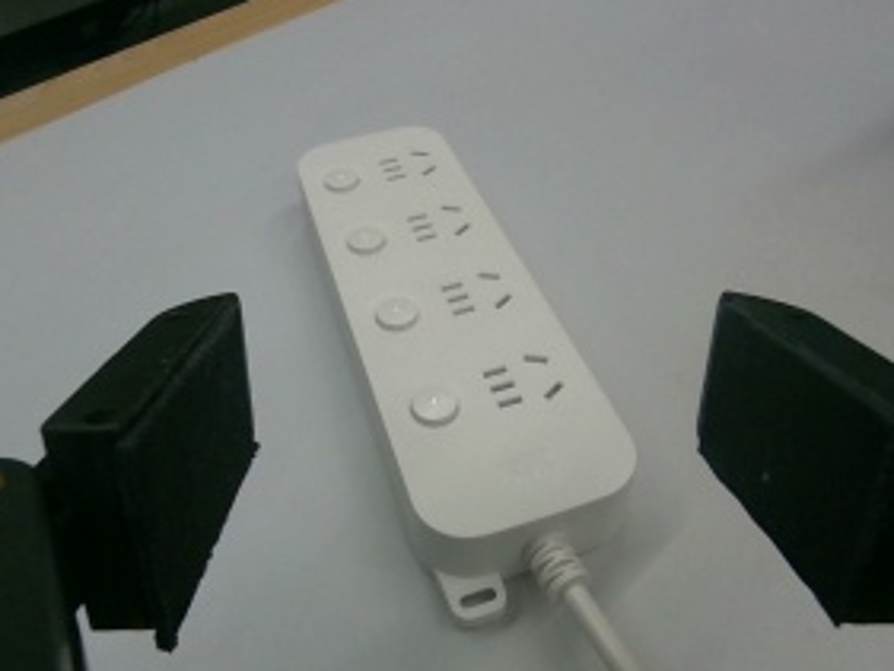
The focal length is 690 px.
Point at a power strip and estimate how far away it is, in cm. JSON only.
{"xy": [510, 446], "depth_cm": 20.4}
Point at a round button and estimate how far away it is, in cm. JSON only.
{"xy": [437, 402], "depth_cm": 21.3}
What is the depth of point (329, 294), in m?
0.284
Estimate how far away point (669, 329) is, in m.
0.270
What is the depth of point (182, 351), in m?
0.086
